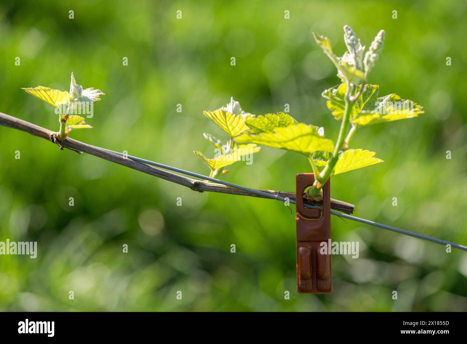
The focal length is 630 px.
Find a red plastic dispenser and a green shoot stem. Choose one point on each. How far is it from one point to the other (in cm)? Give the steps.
Red plastic dispenser: pixel (312, 240), depth ≈ 39.6 cm
Green shoot stem: pixel (337, 148), depth ≈ 33.1 cm
Difference across the image ≈ 5.6 cm
Depth difference = 39.6 − 33.1 = 6.5 cm
Distance = √(difference across the image² + depth difference²) = √(5.6² + 6.5²) = 8.6 cm
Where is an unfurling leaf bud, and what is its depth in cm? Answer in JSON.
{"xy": [373, 52], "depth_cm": 30.8}
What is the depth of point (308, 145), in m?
0.329
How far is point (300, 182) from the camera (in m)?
0.392
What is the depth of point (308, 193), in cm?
39.0
